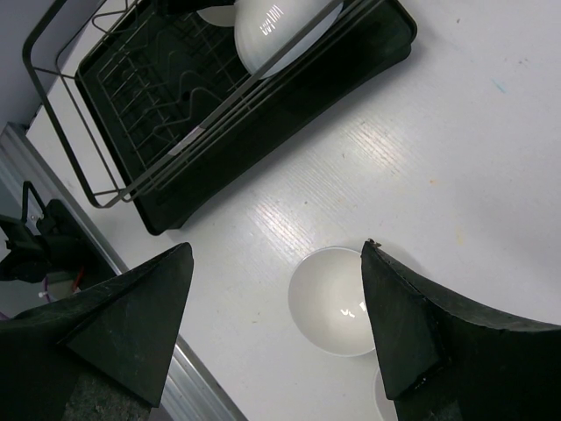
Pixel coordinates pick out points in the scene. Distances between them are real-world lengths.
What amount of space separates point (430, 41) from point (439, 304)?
397mm

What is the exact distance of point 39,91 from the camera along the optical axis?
0.430 meters

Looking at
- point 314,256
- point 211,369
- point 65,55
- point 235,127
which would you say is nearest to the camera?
point 314,256

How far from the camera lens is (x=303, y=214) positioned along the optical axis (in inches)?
17.62

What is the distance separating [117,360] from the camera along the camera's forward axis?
3.36 inches

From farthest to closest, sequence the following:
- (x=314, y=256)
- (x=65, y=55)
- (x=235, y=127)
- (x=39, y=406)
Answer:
(x=65, y=55)
(x=235, y=127)
(x=314, y=256)
(x=39, y=406)

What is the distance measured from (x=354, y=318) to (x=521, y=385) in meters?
0.391

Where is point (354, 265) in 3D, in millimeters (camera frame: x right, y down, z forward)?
(82, 69, 420)

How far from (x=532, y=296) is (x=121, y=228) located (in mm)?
566

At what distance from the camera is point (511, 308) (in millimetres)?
364

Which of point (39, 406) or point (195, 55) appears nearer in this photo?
point (39, 406)

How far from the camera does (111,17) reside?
54.9 cm

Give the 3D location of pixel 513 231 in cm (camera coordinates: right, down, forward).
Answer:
(24.0, 2.5, 36.3)

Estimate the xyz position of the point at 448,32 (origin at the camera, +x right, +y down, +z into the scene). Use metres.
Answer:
(0.181, -0.198, 0.385)

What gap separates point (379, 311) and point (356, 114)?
344 mm

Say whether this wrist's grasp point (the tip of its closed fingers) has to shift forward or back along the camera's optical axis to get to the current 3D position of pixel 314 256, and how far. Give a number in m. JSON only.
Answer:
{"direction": "forward", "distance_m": 0.234}

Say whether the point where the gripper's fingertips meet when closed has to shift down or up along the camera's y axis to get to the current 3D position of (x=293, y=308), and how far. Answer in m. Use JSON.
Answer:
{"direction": "down", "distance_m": 0.092}

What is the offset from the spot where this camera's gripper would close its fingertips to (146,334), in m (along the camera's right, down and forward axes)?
(-0.037, 0.019, -0.047)

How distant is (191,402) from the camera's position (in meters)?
0.507

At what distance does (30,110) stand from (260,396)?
0.673 m

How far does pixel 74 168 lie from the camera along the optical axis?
390mm

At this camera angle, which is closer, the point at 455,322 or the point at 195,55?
the point at 455,322

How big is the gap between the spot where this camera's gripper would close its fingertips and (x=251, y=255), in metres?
0.332

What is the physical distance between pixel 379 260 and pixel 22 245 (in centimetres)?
53.4

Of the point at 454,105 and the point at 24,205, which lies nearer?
the point at 454,105

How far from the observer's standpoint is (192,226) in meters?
0.509

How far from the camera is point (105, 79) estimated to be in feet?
1.635
